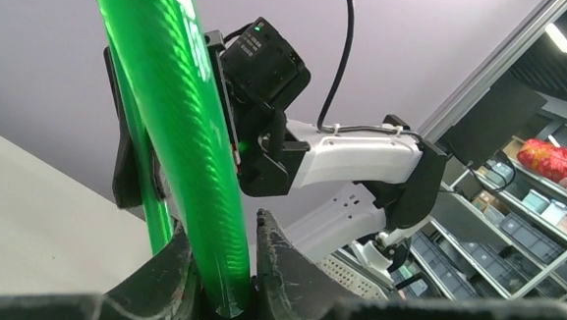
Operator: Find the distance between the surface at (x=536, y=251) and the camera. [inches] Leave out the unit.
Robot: 151.1
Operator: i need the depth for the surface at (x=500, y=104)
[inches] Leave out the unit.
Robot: 39.0
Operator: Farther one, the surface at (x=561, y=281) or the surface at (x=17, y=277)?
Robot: surface at (x=561, y=281)
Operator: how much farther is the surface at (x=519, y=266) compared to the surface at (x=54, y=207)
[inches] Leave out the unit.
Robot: 128.6
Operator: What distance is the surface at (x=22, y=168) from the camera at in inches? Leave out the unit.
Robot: 24.6
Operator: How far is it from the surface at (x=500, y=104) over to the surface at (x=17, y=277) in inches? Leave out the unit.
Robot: 38.9
